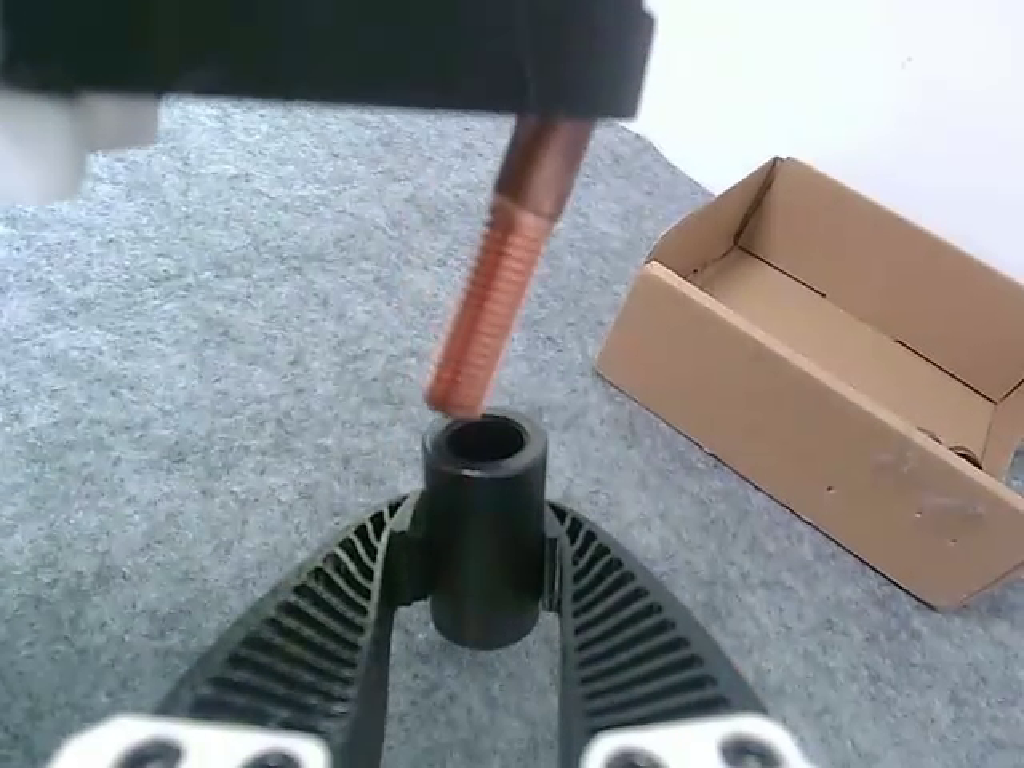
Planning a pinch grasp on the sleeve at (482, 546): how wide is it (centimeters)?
2.1

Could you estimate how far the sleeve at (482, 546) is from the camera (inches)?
4.2

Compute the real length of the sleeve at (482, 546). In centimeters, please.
3.9

